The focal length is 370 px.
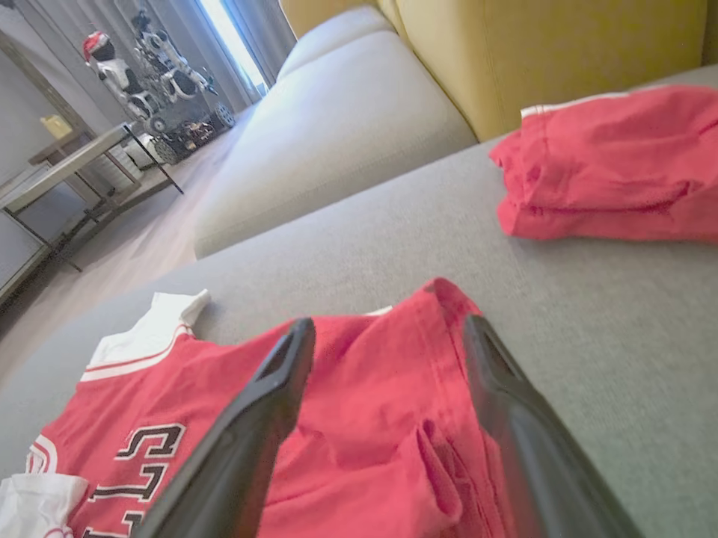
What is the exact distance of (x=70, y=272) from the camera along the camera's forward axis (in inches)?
86.90

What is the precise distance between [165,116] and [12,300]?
1.788 m

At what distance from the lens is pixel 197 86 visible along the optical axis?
3.132 m

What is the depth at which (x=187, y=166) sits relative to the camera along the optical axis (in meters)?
2.899

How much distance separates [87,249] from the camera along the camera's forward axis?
7.819ft

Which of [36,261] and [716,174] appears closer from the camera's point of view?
[716,174]

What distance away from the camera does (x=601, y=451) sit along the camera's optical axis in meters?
0.153

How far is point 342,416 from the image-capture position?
20.1 cm

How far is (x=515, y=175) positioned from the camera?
263mm

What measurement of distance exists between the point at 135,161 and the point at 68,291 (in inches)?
71.57

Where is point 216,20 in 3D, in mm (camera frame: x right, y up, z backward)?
(-1179, 2064, -3251)

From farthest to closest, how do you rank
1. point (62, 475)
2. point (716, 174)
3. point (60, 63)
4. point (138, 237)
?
point (60, 63)
point (138, 237)
point (62, 475)
point (716, 174)

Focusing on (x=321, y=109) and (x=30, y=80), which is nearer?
(x=321, y=109)

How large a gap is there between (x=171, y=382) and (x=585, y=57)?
0.592 meters

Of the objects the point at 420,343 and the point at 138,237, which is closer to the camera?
the point at 420,343

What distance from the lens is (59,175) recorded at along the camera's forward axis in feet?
6.245

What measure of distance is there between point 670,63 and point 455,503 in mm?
625

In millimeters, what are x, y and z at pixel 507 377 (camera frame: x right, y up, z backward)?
(33, -24, -78)

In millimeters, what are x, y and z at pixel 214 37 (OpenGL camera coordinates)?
(-1219, 1956, -3311)

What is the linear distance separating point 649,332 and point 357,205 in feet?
1.014

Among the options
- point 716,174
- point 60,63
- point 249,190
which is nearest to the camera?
point 716,174

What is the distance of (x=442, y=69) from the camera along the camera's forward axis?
74.0 centimetres

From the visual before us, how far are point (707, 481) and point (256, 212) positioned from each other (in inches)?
25.77
